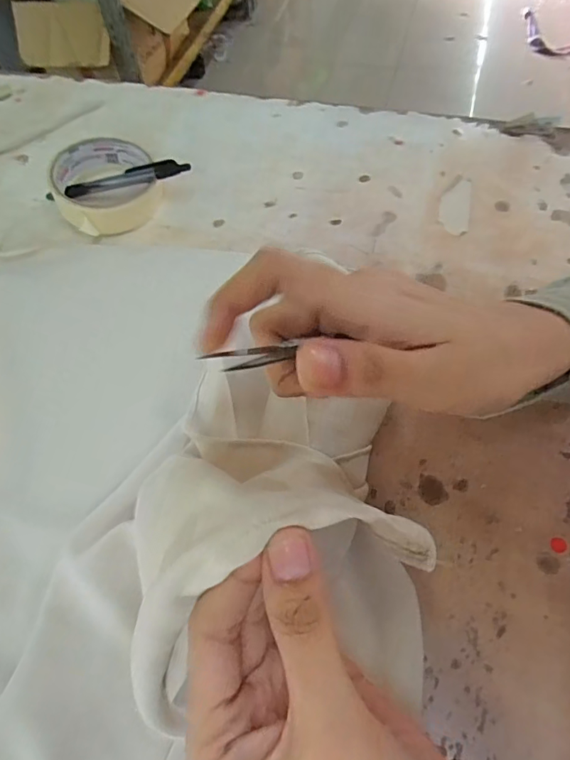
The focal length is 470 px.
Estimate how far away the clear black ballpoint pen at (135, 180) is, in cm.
38.4
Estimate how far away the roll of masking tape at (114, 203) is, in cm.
39.1
